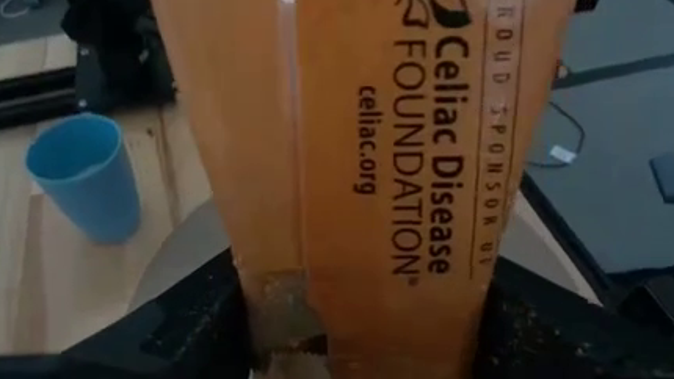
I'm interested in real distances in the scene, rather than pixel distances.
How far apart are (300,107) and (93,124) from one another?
423 millimetres

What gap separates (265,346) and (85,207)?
38.3cm

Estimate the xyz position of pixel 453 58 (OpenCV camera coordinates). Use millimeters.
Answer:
(13, -15, 58)

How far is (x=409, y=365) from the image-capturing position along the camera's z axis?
82 mm

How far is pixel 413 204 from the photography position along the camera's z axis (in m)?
0.07

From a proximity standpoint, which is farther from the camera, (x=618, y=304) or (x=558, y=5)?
(x=618, y=304)

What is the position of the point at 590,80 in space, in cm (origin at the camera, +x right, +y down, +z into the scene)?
(98.8, -42.7, 200.9)

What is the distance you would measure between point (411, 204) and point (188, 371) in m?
0.04

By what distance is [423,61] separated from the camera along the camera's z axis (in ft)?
0.19

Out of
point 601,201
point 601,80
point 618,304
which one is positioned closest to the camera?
point 618,304

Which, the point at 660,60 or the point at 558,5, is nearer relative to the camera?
the point at 558,5

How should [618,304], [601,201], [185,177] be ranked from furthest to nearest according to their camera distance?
[601,201] > [185,177] > [618,304]

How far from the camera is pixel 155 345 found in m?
0.06

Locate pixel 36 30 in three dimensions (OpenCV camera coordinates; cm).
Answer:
(-133.7, -70.8, 217.1)

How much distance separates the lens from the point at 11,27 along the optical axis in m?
2.19

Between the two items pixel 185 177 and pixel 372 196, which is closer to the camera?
pixel 372 196

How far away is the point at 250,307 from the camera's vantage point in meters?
0.08

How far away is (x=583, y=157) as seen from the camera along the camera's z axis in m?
1.74

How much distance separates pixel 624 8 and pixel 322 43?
2782mm

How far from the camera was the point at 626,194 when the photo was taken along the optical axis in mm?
1634

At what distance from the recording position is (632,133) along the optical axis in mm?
1818

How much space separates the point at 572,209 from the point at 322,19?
1.70m
